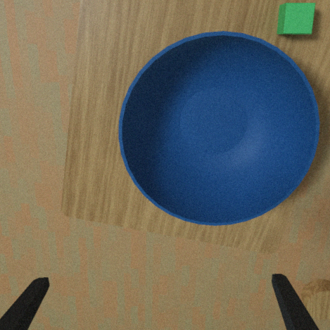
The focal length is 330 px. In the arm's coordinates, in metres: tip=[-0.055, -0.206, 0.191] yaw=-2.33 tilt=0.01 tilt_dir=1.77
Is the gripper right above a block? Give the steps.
Block: pixel (295, 18)
Where the gripper would land: (179, 118)
Error right in the picture ≈ 0.104 m
Error up in the picture ≈ 0.091 m
Picture right, in the arm's axes = (cos(yaw), sin(yaw)) = (cos(-2.33), sin(-2.33)) = (-0.688, -0.725)
Picture up, in the arm's axes = (-sin(yaw), cos(yaw)) = (0.725, -0.688)
Move = error right × picture right + error up × picture up = 0.104 × (-0.688, -0.725) + 0.091 × (0.725, -0.688) = (-0.006, -0.138) m
Goal = tip + move = (-0.055, -0.206) + (-0.006, -0.138) = (-0.061, -0.344) m
Length of the move = √((-0.006)² + (-0.138)²) = 0.138 m
Lined up (within 0.02 m)? 0.138 ≥ 0.02, so no
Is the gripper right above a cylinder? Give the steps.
Cylinder: pixel (322, 299)
Where the gripper would land: (179, 118)
Error right in the picture ≈ 0.169 m
Error up in the picture ≈ -0.222 m
Picture right, in the arm's axes = (cos(yaw), sin(yaw)) = (cos(-2.33), sin(-2.33)) = (-0.688, -0.725)
Picture up, in the arm's axes = (-sin(yaw), cos(yaw)) = (0.725, -0.688)
Move = error right × picture right + error up × picture up = 0.169 × (-0.688, -0.725) + (-0.222) × (0.725, -0.688) = (-0.277, 0.030) m
Goal = tip + move = (-0.055, -0.206) + (-0.277, 0.030) = (-0.332, -0.176) m
Length of the move = √((-0.277)² + 0.030²) = 0.279 m
Lined up (within 0.02 m)? 0.279 ≥ 0.02, so no
